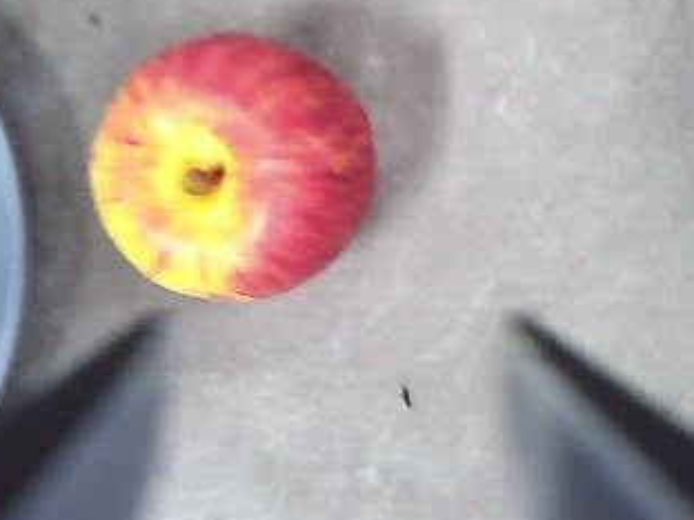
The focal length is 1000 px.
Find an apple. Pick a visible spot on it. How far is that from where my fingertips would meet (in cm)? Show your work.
Where the fingertips would meet: at (341, 334), depth ≈ 13.4 cm
Apple: at (236, 165), depth ≈ 25.1 cm
Ahead = object depth − fingertip depth = 25.1 − 13.4 = 11.7 cm
Right of the fingertips ≈ -2.6 cm
Down from the fingertips ≈ -2.0 cm
Distance = √(ahead² + right² + down²) = √(11.7² + (-2.6)² + (-2.0)²) = 12.2 cm
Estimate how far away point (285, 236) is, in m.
0.250
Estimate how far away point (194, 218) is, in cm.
25.5
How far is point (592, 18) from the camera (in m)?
0.285
